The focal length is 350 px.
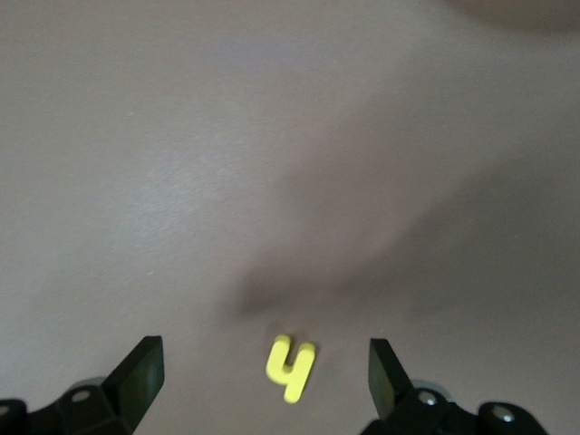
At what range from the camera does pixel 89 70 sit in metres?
0.186

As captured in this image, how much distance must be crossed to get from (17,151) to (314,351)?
0.661 feet

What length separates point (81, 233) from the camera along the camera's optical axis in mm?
199

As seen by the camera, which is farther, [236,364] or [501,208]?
[236,364]

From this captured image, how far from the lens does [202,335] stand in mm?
202

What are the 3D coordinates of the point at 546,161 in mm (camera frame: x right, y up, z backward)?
(126, 28, -172)

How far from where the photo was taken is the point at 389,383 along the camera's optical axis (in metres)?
0.117

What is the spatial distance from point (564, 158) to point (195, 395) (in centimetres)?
23.8

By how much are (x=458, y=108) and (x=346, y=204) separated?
0.072 meters

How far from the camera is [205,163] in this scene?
18.7cm

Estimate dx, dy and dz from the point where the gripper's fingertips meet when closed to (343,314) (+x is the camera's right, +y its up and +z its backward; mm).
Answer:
(39, 7, -29)

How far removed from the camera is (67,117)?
0.624 ft

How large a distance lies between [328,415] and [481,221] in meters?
0.138

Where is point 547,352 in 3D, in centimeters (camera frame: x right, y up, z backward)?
(13.7, -7.2, -18.6)

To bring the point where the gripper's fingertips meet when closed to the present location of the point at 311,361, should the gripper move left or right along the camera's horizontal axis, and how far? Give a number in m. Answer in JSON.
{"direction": "right", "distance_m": 0.021}

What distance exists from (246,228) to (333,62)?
0.315ft

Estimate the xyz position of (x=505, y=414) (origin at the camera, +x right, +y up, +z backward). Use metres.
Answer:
(0.058, -0.053, -0.094)

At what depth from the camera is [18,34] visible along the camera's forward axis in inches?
7.34

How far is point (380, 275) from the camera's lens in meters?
0.188

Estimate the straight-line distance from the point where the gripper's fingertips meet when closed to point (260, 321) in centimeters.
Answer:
3.4

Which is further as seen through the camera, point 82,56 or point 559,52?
point 82,56

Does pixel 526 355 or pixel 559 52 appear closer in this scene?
pixel 559 52

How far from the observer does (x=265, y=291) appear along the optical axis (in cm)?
19.4

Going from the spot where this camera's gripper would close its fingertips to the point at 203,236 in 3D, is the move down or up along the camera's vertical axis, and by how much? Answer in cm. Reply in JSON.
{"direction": "up", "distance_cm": 5.0}

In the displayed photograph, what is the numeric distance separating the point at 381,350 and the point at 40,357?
0.682 ft
